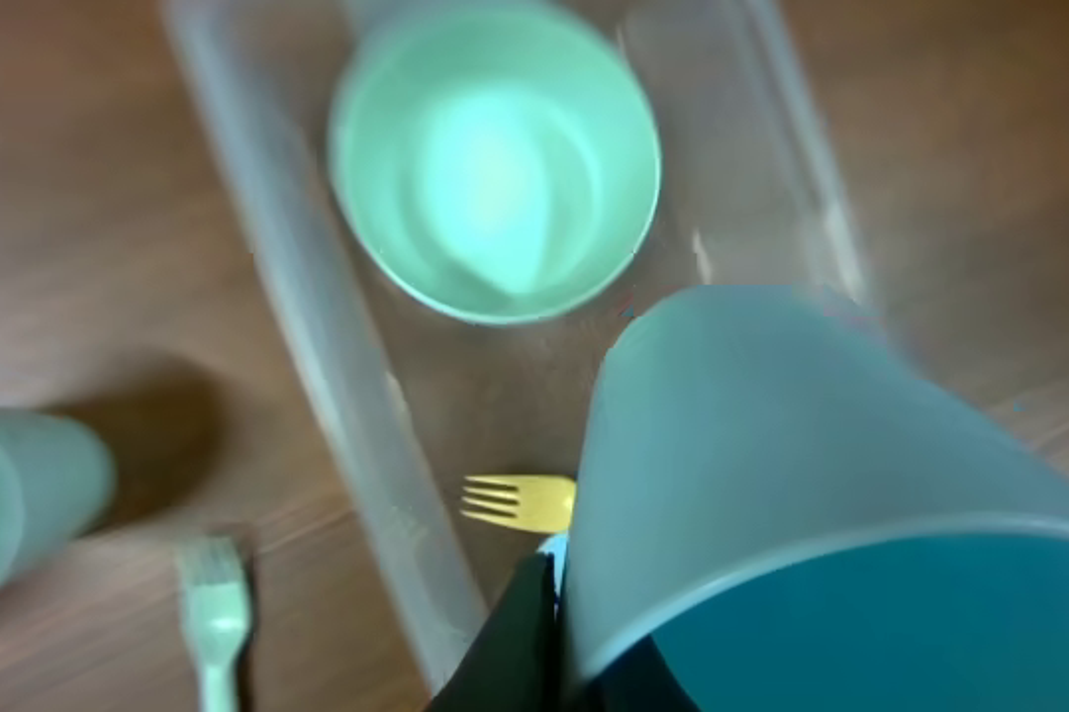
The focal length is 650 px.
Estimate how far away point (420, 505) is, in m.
0.294
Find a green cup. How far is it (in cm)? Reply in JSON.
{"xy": [6, 519], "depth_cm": 19.7}
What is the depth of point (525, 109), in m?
0.276
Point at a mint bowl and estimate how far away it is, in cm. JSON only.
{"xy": [491, 159], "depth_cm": 28.4}
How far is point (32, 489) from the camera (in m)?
0.207
